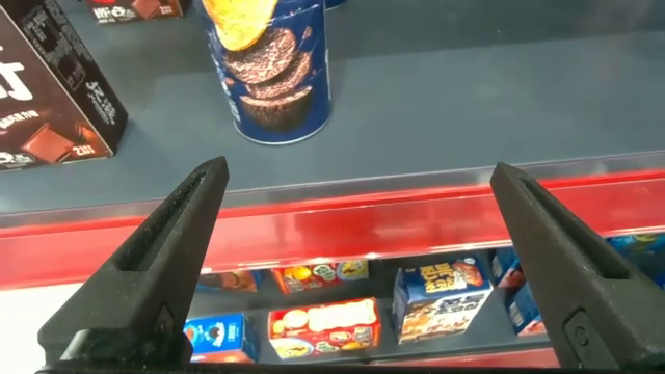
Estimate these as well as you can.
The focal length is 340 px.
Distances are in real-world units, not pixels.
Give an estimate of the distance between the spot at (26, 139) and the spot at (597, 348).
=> 27.9cm
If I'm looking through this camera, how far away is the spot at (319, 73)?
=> 19.7cm
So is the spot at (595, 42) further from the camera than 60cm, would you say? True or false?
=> false
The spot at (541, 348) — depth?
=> 51.5cm
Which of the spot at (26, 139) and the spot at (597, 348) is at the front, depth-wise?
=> the spot at (597, 348)
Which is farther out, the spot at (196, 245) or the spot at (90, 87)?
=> the spot at (90, 87)
